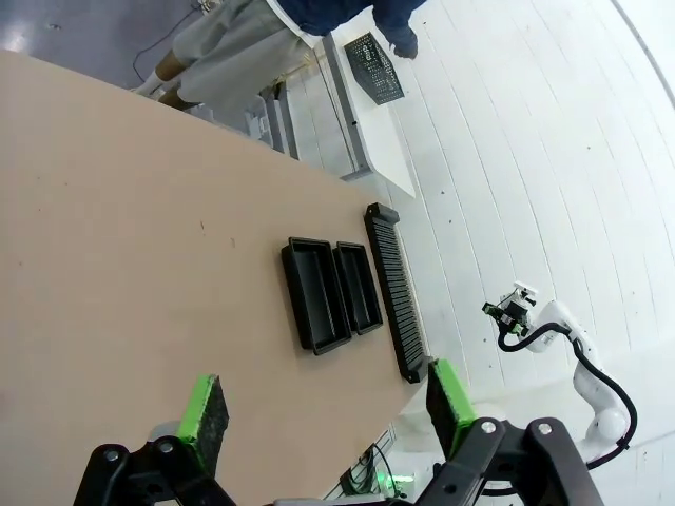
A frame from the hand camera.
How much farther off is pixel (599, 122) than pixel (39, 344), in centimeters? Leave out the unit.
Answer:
141.5
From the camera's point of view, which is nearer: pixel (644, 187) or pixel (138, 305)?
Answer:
pixel (138, 305)
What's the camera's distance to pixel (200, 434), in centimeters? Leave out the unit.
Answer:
10.1
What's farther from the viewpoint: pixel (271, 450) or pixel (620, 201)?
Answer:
pixel (620, 201)
